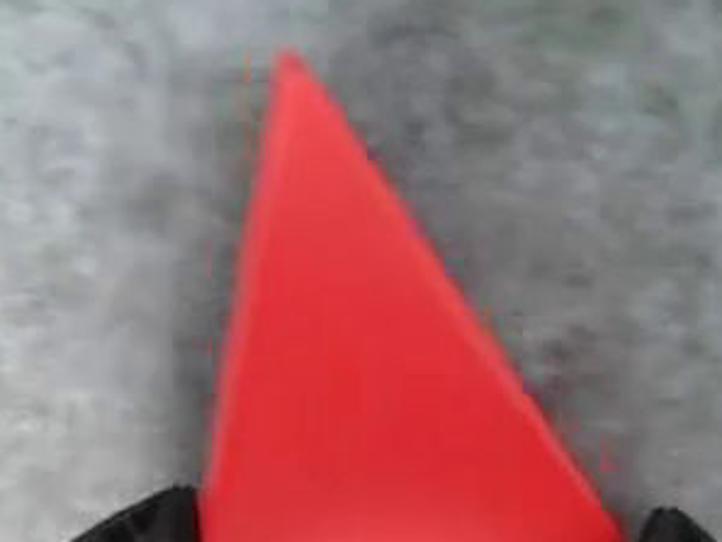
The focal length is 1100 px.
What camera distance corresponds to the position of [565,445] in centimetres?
11.6

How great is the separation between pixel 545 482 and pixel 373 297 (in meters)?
0.03

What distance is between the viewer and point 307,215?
101 millimetres

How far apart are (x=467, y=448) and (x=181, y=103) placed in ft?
0.14

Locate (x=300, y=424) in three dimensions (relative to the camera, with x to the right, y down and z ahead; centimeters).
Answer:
(-0.6, 1.5, 10.6)

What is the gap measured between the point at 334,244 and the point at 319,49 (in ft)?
0.06

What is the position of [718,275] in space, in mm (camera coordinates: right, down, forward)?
(34, 1, 110)

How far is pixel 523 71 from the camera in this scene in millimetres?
104

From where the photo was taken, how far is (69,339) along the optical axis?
4.35 inches

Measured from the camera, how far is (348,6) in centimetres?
10.1

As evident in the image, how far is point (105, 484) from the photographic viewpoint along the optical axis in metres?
0.12

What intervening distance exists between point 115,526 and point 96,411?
0.01 m

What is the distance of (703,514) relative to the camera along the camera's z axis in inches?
4.67

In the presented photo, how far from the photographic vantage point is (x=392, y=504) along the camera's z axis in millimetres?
109

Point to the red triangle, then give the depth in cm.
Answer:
(361,504), 10.9 cm
